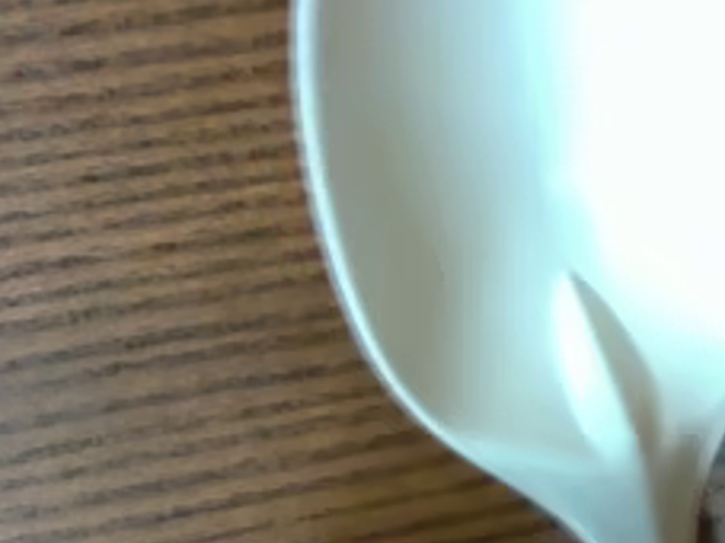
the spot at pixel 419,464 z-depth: 96 mm.
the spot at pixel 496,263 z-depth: 87 mm.
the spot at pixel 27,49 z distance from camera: 90 mm.
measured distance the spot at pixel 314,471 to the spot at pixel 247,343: 13 mm.
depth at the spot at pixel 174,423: 96 mm.
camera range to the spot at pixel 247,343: 94 mm.
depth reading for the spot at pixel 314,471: 96 mm.
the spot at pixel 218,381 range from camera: 95 mm.
